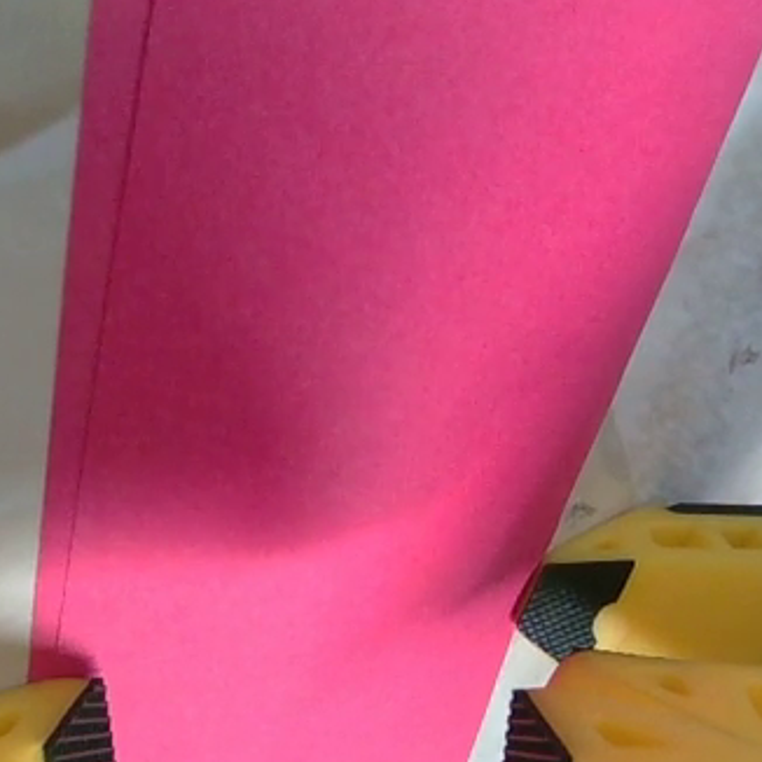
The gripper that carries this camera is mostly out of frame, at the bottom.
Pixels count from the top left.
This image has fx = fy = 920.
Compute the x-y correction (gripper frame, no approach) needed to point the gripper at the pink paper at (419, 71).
To line the gripper up with the pink paper at (419, 71) in its own frame, it should move 1.0 centimeters right and 6.1 centimeters up.

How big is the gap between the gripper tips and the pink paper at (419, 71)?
Measured from the fingertips, the pink paper at (419, 71) is 6.6 centimeters away.

